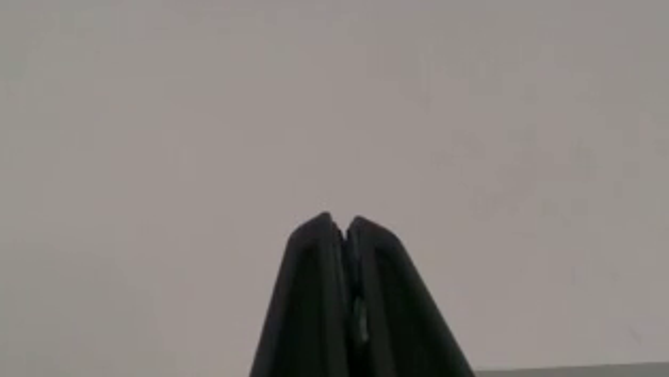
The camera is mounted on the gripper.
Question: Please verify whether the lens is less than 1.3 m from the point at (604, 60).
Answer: yes

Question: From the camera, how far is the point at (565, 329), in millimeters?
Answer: The depth is 355 mm.

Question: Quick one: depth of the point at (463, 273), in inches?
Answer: Roughly 14.9 in.

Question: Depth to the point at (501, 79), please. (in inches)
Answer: Its depth is about 19.8 in.

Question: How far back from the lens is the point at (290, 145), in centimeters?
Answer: I'd estimate 44.5 cm.

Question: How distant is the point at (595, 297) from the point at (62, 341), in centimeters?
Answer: It's about 27.5 cm.

